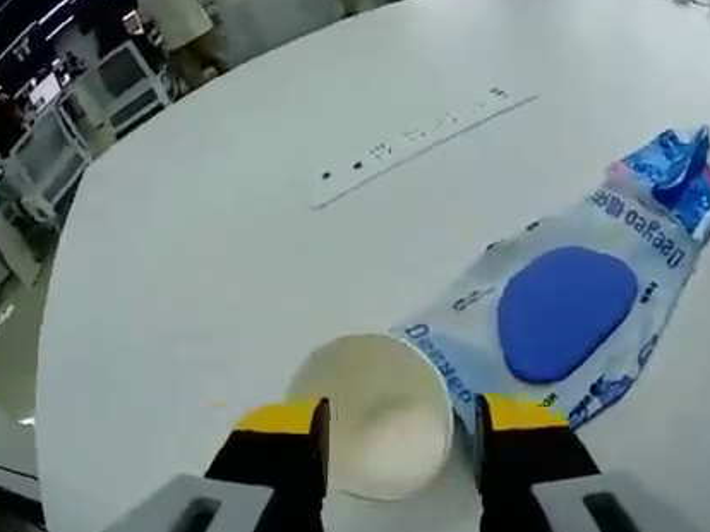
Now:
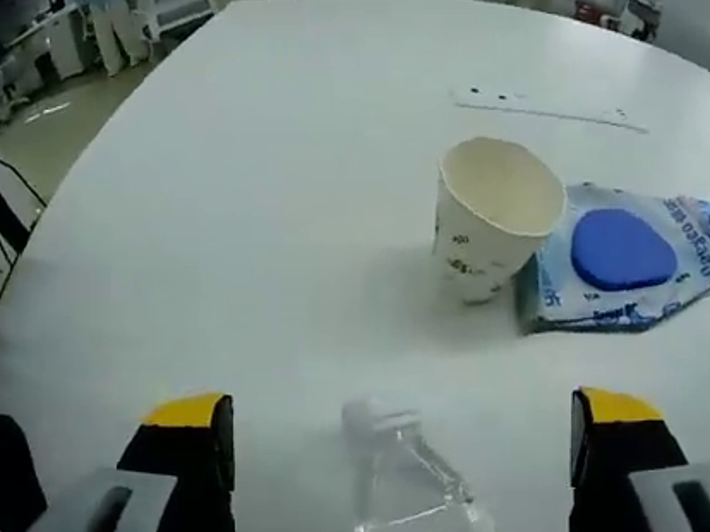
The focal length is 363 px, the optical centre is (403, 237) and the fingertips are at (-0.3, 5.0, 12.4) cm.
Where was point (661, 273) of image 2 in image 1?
[621, 306]
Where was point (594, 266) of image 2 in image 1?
[538, 362]
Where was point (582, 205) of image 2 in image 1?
[497, 278]
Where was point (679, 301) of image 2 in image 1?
[655, 331]
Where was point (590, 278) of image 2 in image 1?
[538, 379]
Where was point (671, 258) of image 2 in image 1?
[626, 275]
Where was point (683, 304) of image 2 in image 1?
[660, 331]
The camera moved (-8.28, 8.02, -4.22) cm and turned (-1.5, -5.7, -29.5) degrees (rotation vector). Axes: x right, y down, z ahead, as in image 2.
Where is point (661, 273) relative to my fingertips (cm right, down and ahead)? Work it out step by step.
Match in image 1: (621, 306)
Lens distortion: too large to triangulate
Estimated depth ≈ 23.1 cm
Right of the camera ≈ 20.2 cm
Down from the camera ≈ 2.8 cm
Offset = (right, down, depth) - fingertips = (20.2, 2.8, 23.1) - (-0.3, 5.0, 12.4) = (20.5, -2.2, 10.7) cm
Between the fingers? no
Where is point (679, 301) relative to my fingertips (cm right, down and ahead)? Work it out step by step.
Match in image 1: (655, 331)
Lens distortion: too large to triangulate
Estimated depth ≈ 21.6 cm
Right of the camera ≈ 21.3 cm
Down from the camera ≈ 4.9 cm
Offset = (right, down, depth) - fingertips = (21.3, 4.9, 21.6) - (-0.3, 5.0, 12.4) = (21.6, -0.1, 9.2) cm
Between the fingers? no
